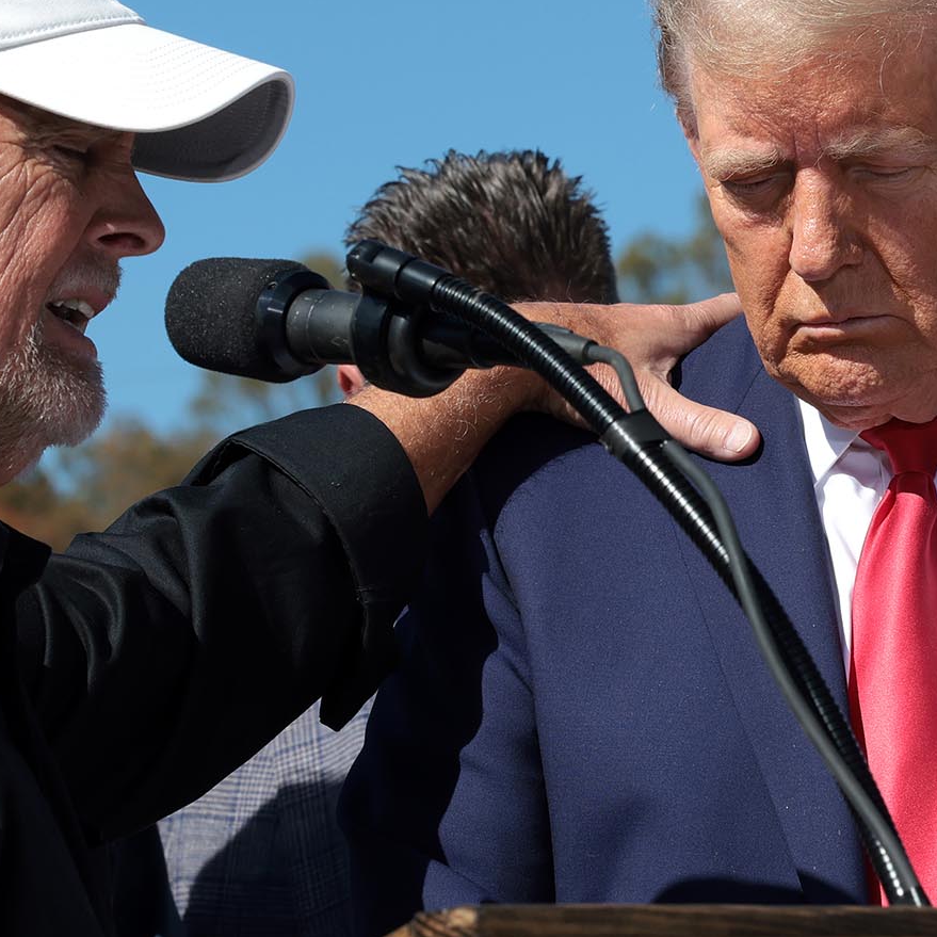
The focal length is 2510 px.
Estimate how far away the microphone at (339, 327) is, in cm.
217.8
